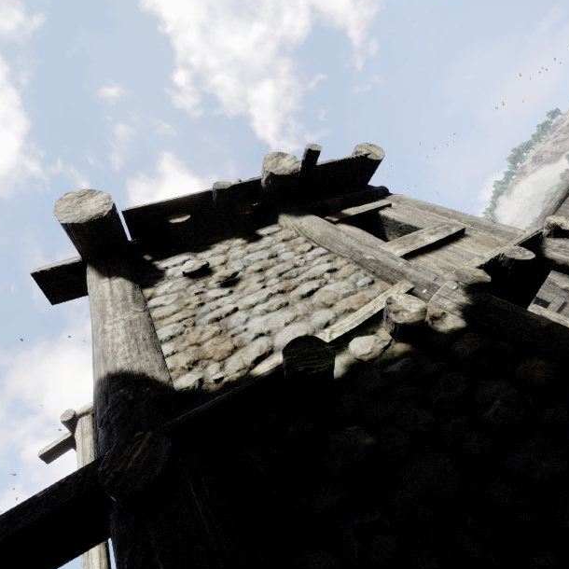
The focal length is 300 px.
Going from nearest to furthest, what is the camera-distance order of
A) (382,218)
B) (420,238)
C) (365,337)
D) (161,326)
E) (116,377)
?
(116,377) → (365,337) → (161,326) → (420,238) → (382,218)

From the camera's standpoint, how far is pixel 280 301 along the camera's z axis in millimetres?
2843

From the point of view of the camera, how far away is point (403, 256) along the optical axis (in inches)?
142

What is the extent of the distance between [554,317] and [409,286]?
5.62 meters

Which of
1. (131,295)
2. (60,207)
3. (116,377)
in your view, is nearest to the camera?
(116,377)

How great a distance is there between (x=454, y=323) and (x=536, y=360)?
1.85 feet

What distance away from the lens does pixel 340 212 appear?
4.81 metres

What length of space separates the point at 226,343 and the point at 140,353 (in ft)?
2.05

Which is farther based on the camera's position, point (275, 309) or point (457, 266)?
point (457, 266)

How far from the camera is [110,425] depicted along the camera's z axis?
172cm

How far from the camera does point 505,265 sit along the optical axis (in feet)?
11.0

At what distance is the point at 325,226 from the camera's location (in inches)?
154

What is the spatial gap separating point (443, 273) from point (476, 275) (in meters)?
0.50

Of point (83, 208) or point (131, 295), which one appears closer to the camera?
point (131, 295)

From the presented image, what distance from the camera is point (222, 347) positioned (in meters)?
2.34

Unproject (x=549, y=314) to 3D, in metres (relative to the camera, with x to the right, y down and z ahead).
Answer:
(5.53, 0.63, 6.22)

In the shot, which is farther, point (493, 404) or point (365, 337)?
point (365, 337)

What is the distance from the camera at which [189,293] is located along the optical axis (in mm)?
3068

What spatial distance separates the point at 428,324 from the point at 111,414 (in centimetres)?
236

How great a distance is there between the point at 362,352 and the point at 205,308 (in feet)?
4.90

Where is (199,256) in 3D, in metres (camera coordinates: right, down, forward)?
(-1.08, -0.36, 3.77)

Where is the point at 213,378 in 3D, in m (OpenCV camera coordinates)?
(-0.50, 0.66, 2.08)

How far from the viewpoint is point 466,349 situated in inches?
83.5
